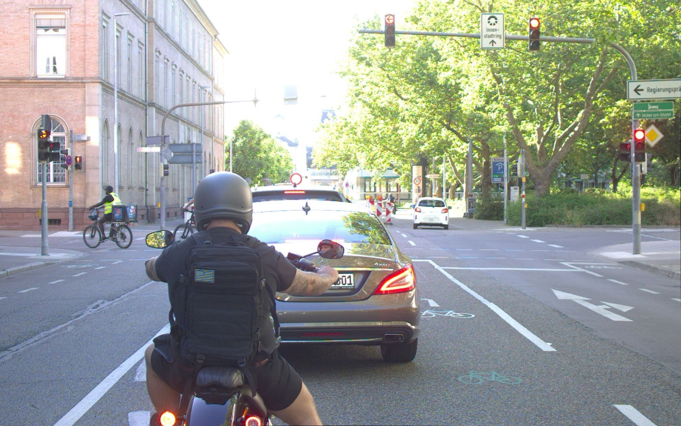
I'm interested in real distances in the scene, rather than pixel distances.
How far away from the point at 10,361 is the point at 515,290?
9.81 metres

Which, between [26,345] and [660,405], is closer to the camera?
[660,405]

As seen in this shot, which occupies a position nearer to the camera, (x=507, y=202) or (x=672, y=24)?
(x=672, y=24)

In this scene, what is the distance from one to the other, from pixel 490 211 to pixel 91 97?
30.0 metres

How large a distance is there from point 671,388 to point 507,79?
152ft

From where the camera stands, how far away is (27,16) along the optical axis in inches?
1900

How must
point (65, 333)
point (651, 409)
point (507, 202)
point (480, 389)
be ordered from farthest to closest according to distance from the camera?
point (507, 202)
point (65, 333)
point (480, 389)
point (651, 409)

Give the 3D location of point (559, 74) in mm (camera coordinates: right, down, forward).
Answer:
(9131, -5512, 50055)

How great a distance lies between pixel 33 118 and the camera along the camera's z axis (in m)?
48.3

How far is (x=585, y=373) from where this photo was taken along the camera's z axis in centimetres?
1035

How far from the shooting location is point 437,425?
26.5ft

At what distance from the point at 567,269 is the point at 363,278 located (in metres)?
15.9

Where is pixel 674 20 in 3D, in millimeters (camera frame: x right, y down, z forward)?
(13968, -7753, 50437)

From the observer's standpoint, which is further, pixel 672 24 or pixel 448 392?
pixel 672 24

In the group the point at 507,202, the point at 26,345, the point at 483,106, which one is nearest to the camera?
the point at 26,345

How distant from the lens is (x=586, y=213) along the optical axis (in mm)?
53460

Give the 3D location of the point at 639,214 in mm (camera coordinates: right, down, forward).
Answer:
(12868, 230, 51924)

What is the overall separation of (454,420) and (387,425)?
475 millimetres

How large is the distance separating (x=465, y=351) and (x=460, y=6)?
42685 mm

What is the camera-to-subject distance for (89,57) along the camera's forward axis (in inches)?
1902

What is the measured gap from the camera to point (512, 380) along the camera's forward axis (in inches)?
392

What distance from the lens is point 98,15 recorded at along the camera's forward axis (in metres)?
48.2

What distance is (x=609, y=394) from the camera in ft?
30.5
